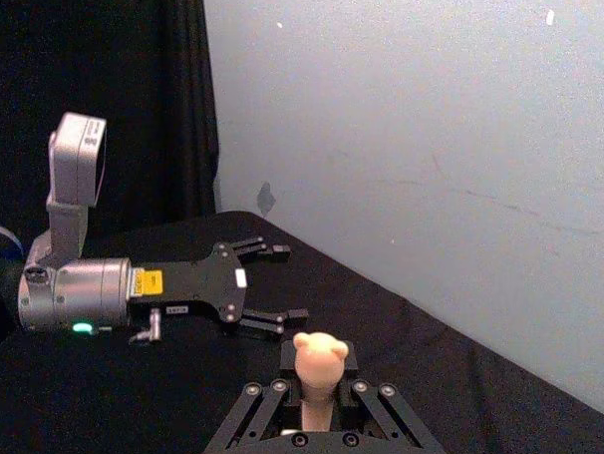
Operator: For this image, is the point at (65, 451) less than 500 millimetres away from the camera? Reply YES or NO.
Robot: YES
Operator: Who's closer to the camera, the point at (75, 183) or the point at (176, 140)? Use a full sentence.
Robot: Between the point at (75, 183) and the point at (176, 140), the one that comes first in depth is the point at (75, 183).
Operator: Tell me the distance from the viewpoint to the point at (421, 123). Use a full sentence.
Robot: The point at (421, 123) appears at a camera distance of 490 millimetres.
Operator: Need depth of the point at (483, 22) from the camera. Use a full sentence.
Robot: The range from the camera to the point at (483, 22) is 405 millimetres.
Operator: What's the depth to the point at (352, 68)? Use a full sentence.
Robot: The depth of the point at (352, 68) is 557 millimetres.
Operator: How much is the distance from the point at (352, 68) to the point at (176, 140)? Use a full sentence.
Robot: Between the point at (352, 68) and the point at (176, 140), the distance is 495 millimetres.
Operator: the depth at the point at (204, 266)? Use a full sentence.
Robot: The point at (204, 266) sits 350 millimetres from the camera.
